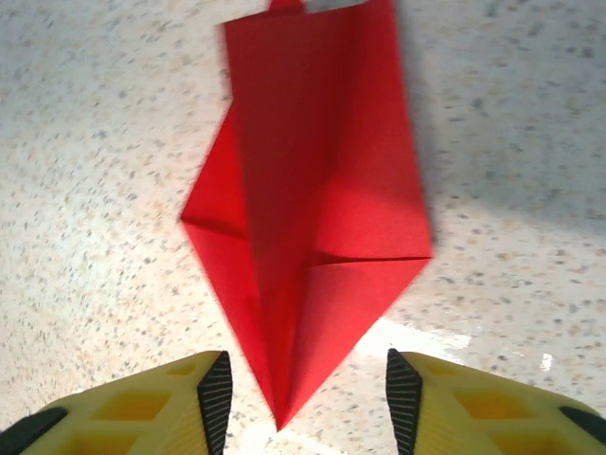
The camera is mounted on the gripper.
In the real scene, pixel x=475, y=121 and pixel x=357, y=285 are separated by 80 mm, point to point.
The camera depth at pixel x=153, y=134 is 192 mm.
The distance from the camera to pixel x=88, y=189 is 217 mm.
Between pixel x=112, y=63 and pixel x=475, y=121, the object deeper in the scene is pixel x=112, y=63.
Of pixel x=500, y=306 and pixel x=139, y=196, the camera is closer to pixel x=500, y=306.
